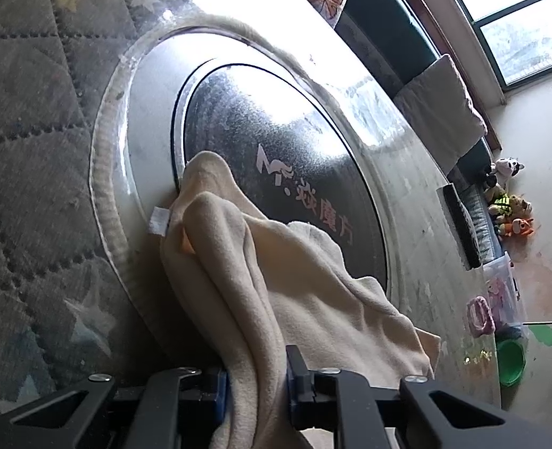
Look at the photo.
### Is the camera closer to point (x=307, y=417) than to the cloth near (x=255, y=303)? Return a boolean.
true

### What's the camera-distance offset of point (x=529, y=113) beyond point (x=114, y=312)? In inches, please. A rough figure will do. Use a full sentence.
The front-to-back separation from point (x=114, y=312) back to point (x=529, y=113) is 93 in.

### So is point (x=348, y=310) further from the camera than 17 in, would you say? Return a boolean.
false

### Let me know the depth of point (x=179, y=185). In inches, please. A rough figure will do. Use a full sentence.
The camera depth at point (x=179, y=185) is 8 in.

